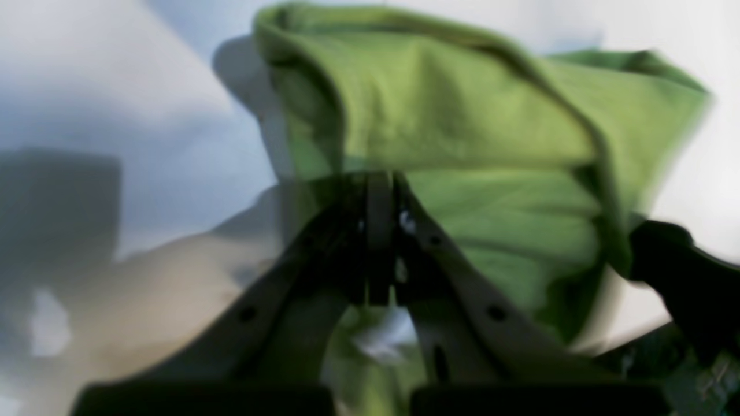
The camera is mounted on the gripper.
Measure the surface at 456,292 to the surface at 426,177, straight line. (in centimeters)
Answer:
7.5 cm
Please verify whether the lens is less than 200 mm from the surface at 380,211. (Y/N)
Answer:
Y
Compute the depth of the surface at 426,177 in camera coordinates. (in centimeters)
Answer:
13.5 cm
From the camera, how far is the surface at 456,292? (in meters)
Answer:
0.068 m
